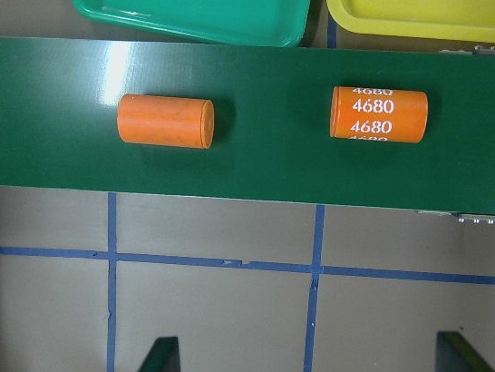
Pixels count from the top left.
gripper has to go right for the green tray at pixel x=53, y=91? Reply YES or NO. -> NO
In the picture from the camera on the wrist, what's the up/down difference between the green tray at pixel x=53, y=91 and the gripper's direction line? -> Nudge it 12.8 centimeters up.
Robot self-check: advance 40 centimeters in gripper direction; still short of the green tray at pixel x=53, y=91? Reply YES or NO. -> NO
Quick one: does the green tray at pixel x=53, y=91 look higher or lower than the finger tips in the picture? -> In the picture, the green tray at pixel x=53, y=91 appears higher than the finger tips.
